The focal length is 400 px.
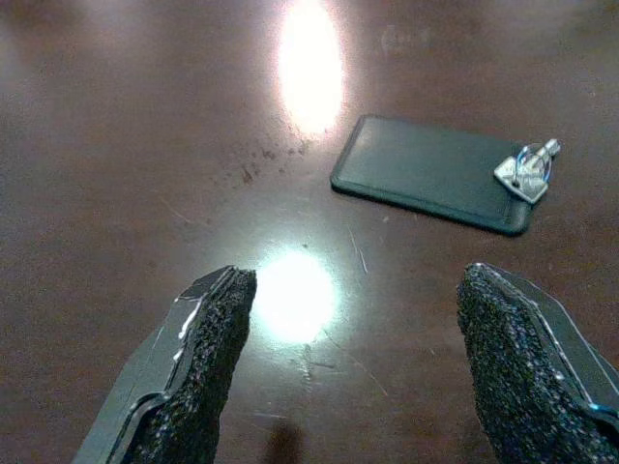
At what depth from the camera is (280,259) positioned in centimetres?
19.1

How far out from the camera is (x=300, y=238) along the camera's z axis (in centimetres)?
19.8

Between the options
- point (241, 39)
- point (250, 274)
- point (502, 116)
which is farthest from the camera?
point (241, 39)

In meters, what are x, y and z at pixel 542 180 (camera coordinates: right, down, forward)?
(0.121, -0.028, 0.206)

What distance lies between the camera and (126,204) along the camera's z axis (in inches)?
8.63

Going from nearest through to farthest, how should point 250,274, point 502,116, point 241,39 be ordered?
1. point 250,274
2. point 502,116
3. point 241,39

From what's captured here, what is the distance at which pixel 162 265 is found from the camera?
193 mm

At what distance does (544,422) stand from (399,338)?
9.8 cm

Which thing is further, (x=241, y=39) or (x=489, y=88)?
(x=241, y=39)

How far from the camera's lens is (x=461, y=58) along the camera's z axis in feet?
0.922

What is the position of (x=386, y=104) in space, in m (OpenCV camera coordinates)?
(0.048, -0.083, 0.255)

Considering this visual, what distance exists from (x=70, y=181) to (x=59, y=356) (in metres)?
0.112

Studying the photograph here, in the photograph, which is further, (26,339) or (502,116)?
(502,116)

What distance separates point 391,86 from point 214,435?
0.244 metres

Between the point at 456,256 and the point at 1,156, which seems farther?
the point at 1,156

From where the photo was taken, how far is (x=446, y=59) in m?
0.281

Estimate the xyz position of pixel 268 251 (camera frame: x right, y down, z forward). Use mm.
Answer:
(-22, 10, 194)

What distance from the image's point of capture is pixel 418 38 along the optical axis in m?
0.300

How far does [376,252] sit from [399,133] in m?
0.084

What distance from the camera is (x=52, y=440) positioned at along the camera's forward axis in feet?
0.491

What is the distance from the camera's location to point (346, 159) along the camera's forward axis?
0.226m

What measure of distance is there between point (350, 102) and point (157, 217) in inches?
5.57
